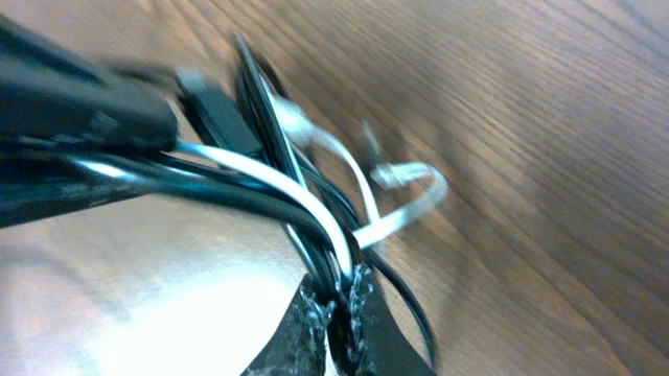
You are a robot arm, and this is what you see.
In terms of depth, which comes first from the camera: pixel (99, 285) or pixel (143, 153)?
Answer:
pixel (143, 153)
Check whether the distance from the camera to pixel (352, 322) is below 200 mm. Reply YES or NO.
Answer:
YES
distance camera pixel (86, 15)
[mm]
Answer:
299 mm
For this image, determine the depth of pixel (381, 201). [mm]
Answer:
229 mm
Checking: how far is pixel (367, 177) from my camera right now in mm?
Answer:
234 mm
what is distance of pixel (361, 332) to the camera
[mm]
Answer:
65 mm
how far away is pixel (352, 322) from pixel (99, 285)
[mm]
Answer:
233 mm
